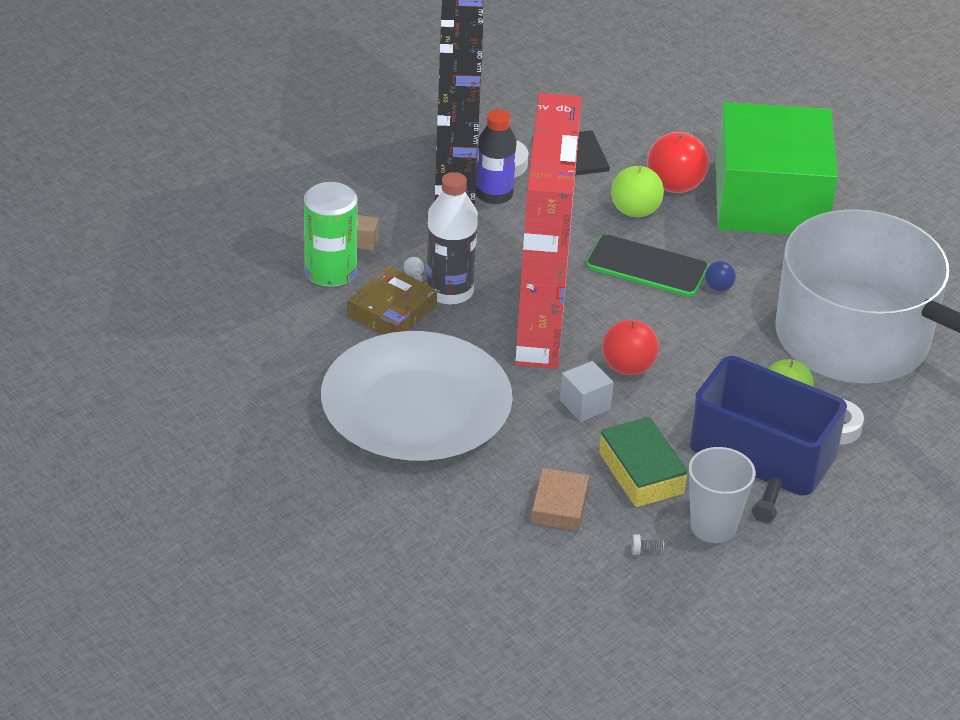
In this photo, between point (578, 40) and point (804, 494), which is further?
point (578, 40)

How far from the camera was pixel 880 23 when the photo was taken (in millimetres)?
3457

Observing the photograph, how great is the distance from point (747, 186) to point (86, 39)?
3.241ft

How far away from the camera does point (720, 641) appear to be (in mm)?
2538

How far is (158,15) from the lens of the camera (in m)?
3.395

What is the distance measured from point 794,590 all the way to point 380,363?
583 millimetres

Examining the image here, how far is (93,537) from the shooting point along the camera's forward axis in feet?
8.580

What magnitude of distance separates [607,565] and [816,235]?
0.574 meters

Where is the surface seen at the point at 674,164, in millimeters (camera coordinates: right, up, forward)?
(255, 257, 3078)

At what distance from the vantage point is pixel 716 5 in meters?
3.475

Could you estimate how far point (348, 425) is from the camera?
274.5cm

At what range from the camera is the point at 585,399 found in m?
2.767

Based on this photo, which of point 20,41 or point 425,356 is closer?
point 425,356

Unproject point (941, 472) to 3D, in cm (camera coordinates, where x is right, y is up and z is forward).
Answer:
(54.1, -13.2, 274.9)

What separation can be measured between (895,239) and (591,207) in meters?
0.409

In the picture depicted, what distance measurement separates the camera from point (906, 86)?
333.8 cm
